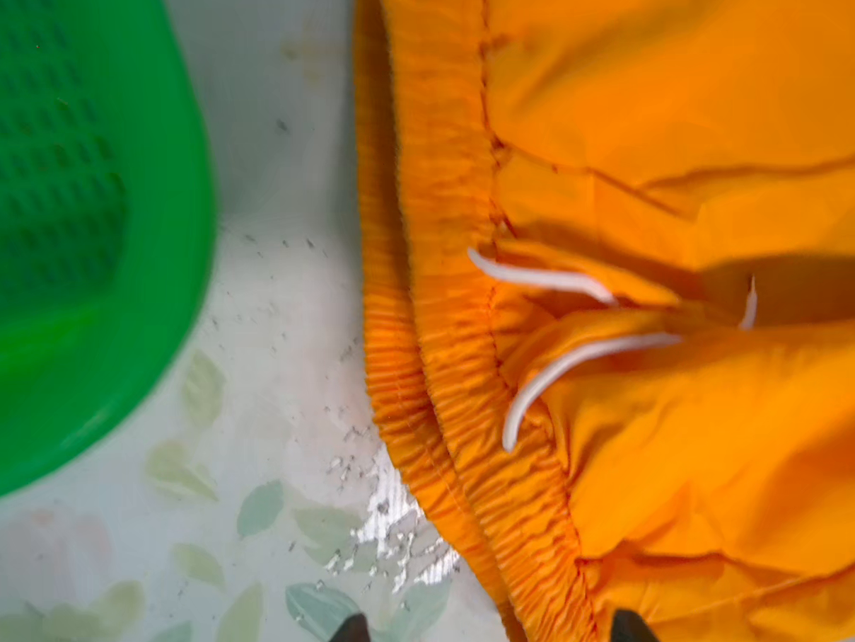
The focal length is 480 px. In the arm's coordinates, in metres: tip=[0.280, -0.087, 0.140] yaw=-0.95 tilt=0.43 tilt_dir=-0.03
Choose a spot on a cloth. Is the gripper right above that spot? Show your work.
Cloth: at (683, 97)
Going straight down, the gripper lands at: (418, 457)
Error right in the picture ≈ 0.127 m
Error up in the picture ≈ 0.144 m
Picture right, in the arm's axes = (cos(yaw), sin(yaw)) = (cos(-0.95), sin(-0.95)) = (0.582, -0.813)
Picture up, in the arm's axes = (-sin(yaw), cos(yaw)) = (0.813, 0.582)
Move = error right × picture right + error up × picture up = 0.127 × (0.582, -0.813) + 0.144 × (0.813, 0.582) = (0.191, -0.019) m
Target = tip + move = (0.280, -0.087) + (0.191, -0.019) = (0.471, -0.106) m
Distance to move = √(0.191² + (-0.019)²) = 0.192 m
Lined up (within 0.02 m)? 0.192 ≥ 0.02, so no
